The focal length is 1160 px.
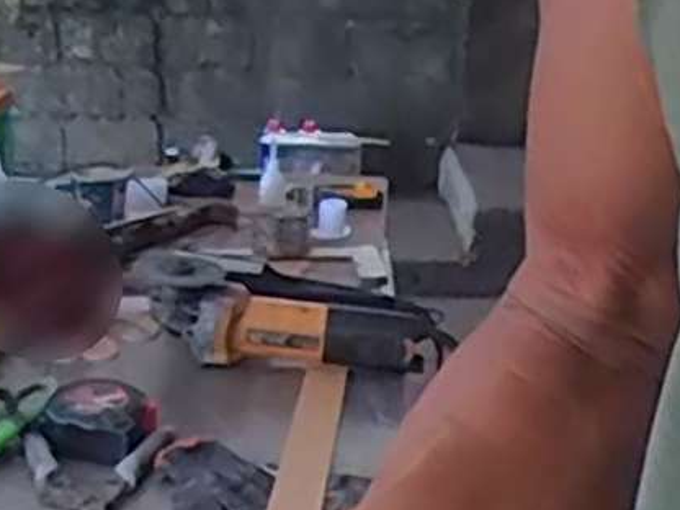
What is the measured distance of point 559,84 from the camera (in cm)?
35.3

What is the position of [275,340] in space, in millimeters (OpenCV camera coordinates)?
(-63, 84, 1119)

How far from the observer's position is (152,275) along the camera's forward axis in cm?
111.6

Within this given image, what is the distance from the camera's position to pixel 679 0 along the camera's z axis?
0.267m

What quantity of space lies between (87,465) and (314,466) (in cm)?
17.9

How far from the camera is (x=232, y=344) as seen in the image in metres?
1.119

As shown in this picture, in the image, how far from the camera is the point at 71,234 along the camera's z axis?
1.431 metres

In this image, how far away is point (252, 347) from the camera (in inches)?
44.22

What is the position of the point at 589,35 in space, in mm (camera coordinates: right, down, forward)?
(71, -62, 334)

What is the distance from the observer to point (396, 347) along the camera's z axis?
113.5cm

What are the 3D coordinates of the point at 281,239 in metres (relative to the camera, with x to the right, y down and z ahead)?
(-0.071, -0.018, 1.426)

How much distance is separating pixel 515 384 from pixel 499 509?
48 mm

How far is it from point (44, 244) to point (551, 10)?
3.622 ft

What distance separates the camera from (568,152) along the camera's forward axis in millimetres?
356

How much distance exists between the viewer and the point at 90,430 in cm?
90.8
